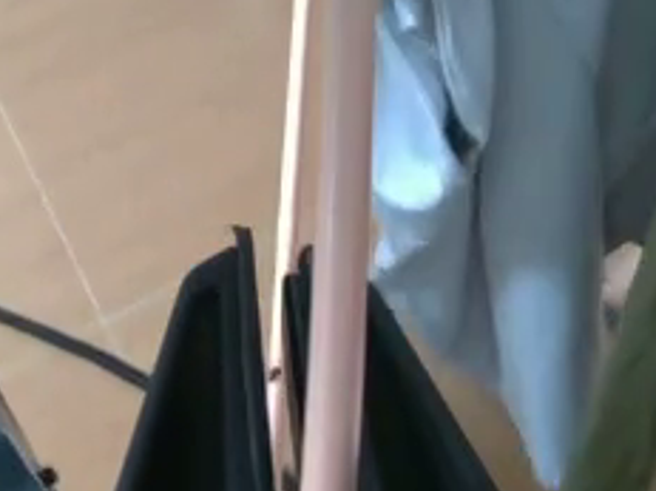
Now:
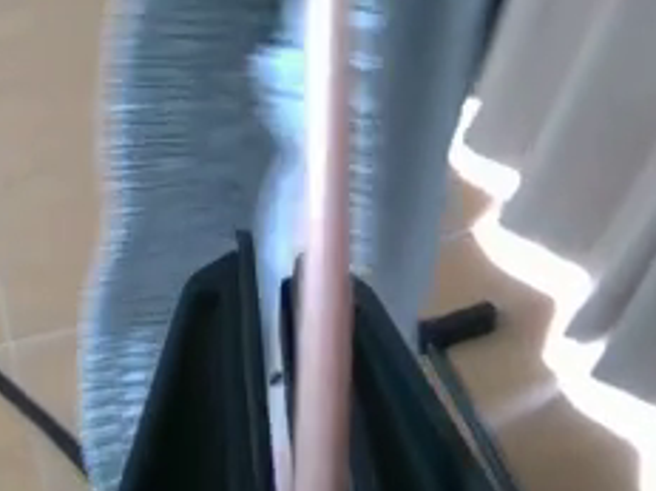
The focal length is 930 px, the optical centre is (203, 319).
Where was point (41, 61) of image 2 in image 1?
[71, 39]
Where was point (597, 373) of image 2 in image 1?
out of view
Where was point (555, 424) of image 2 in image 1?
out of view
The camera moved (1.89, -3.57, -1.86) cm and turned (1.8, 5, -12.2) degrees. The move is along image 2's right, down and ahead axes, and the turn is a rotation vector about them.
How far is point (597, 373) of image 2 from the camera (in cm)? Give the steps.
Same point in image 1: out of view, so can't triangulate
Depth by eye ≈ 111.6 cm
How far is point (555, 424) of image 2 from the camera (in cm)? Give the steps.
Same point in image 1: out of view, so can't triangulate
Depth by eye ≈ 114.2 cm
